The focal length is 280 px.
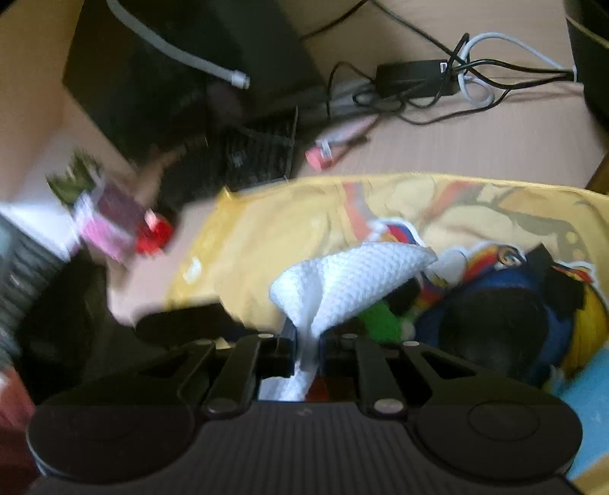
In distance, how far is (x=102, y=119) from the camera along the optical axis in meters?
0.544

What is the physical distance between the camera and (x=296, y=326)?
0.123 m

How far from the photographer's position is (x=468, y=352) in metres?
0.151

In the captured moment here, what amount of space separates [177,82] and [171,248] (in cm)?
29.9

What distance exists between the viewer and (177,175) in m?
0.553

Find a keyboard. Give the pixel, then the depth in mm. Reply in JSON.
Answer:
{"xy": [259, 156], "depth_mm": 402}

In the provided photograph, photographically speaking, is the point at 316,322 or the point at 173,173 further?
the point at 173,173

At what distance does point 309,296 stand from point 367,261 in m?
0.030

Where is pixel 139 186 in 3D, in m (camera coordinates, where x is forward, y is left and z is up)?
(0.958, 0.653, 0.276)

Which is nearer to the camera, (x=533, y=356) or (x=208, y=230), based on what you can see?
(x=533, y=356)

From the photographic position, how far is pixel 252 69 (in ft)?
0.943

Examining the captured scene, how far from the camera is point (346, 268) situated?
0.412 feet

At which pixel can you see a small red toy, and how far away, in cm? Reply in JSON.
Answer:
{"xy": [158, 232], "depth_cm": 48.7}

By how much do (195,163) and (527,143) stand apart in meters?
0.548

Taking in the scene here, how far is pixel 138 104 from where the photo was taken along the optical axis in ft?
1.425

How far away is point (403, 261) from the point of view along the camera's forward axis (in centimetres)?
12.1

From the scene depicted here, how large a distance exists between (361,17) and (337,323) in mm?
406

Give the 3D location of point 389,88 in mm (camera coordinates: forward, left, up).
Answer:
(327, -116, 230)

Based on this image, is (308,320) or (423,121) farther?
(423,121)

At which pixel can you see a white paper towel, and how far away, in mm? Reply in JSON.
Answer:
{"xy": [353, 281], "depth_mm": 121}
